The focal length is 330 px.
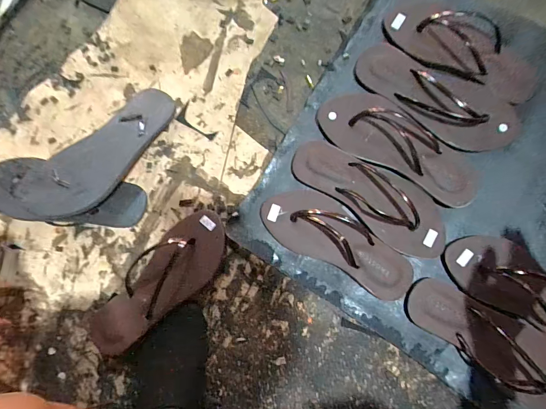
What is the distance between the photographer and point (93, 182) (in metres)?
0.467

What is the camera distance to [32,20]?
570 millimetres

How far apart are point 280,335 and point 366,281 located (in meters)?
0.153

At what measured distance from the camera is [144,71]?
549 millimetres

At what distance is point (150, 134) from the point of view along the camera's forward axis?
1.660ft

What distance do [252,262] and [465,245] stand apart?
1.041 ft

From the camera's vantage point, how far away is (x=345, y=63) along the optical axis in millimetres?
525

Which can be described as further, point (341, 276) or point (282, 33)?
point (282, 33)

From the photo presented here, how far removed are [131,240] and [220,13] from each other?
1.335 ft

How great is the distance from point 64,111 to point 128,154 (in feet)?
0.561

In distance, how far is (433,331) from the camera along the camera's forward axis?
0.467m

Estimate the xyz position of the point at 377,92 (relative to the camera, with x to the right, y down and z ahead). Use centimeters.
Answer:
(16.1, -17.4, 50.2)

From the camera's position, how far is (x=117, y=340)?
499 mm

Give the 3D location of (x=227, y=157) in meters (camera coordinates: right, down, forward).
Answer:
(-0.074, -0.076, 0.527)

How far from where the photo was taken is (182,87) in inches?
21.42

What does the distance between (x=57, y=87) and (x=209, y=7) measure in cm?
29.0

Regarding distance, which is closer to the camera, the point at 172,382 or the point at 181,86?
the point at 172,382

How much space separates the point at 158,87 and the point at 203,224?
248mm

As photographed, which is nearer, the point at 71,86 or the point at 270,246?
the point at 270,246

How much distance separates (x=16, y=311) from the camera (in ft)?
1.708

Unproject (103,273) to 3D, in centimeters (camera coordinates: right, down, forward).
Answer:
(-27.2, 11.1, 52.0)
